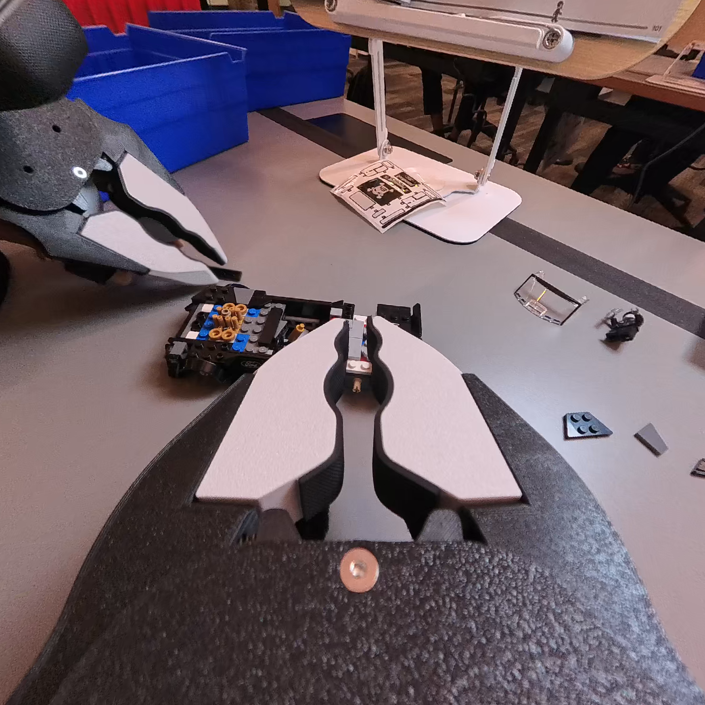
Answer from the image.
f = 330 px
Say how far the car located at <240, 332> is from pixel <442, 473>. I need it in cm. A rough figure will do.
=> 17 cm
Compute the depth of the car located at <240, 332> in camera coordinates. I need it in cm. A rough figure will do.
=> 21 cm
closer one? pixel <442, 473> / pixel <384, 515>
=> Pixel <442, 473>
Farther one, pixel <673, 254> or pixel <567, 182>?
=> Pixel <567, 182>
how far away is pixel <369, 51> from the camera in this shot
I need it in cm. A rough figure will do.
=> 32 cm
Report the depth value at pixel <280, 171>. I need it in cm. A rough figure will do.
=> 42 cm
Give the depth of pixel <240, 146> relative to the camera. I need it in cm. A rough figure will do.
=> 46 cm
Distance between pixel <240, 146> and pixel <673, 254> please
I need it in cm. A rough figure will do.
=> 56 cm
